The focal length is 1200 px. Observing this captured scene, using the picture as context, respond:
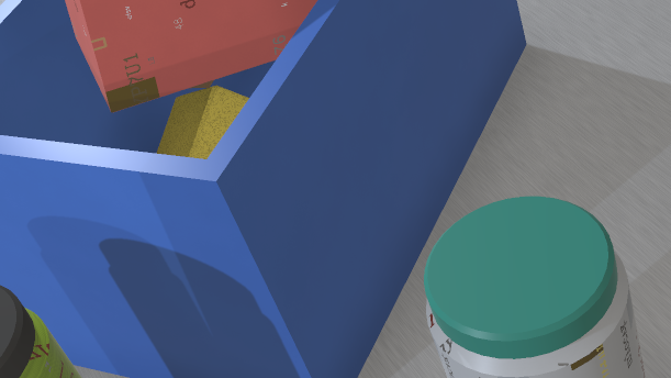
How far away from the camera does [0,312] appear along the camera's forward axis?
50.1 centimetres

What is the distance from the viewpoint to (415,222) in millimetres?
657

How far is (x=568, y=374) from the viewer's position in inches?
18.17

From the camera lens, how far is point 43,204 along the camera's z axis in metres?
0.564

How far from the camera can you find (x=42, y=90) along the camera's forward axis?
2.183 feet

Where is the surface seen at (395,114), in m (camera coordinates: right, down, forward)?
(0.031, -0.038, 0.623)

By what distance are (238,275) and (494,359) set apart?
129mm

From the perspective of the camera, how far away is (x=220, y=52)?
1.976ft

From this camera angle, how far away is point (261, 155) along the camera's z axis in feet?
1.695

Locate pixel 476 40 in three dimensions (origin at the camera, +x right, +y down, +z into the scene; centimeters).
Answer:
(8.2, -8.7, 70.2)

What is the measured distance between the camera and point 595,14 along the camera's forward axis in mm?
776

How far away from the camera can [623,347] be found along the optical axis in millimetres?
476

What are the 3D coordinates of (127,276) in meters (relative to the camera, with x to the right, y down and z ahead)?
(-0.099, 0.042, 0.580)

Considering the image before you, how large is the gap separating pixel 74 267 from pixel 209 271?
0.291 feet
